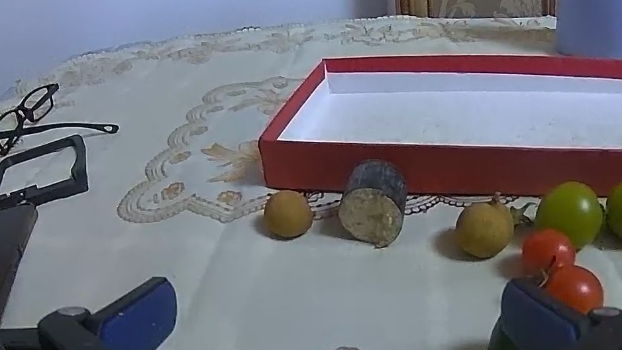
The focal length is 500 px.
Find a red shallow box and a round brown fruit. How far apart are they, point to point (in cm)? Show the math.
Red shallow box: pixel (462, 123), depth ~ 38.1 cm
Round brown fruit: pixel (289, 216), depth ~ 26.2 cm
Difference across the image ~ 13.7 cm
Depth difference = 38.1 - 26.2 = 11.9 cm
Straight-line distance = sqrt(difference across the image**2 + depth difference**2) = sqrt(13.7**2 + 11.9**2) = 18.1 cm
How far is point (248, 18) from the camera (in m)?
1.059
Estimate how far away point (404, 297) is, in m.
0.219
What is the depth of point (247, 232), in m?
0.275
